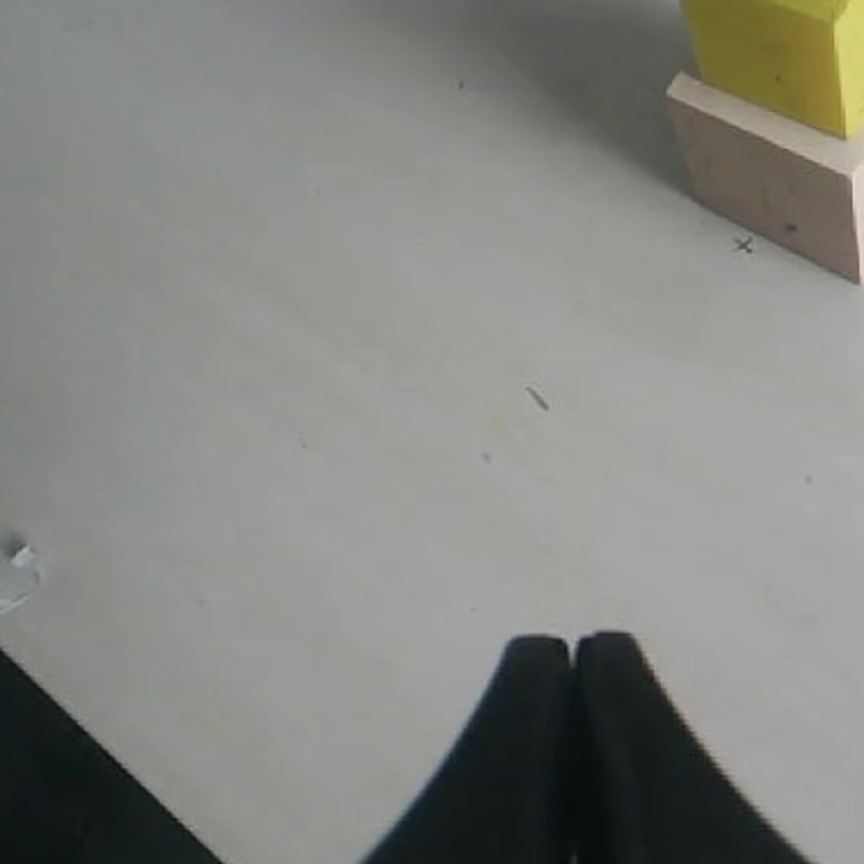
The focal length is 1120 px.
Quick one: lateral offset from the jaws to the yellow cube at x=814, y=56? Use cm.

Measured sideways from the fingers, the position of the yellow cube at x=814, y=56 is 8.1cm to the right.

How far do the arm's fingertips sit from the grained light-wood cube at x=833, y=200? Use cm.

Straight-line range from the fingertips to the grained light-wood cube at x=833, y=200: 31.6cm.

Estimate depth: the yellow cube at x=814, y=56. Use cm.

The yellow cube at x=814, y=56 sits 35.1cm from the camera.

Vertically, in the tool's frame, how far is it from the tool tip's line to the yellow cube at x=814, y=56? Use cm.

In the wrist view, the vertical jog that puts the tool tip in line with the yellow cube at x=814, y=56 is 5.4cm up.

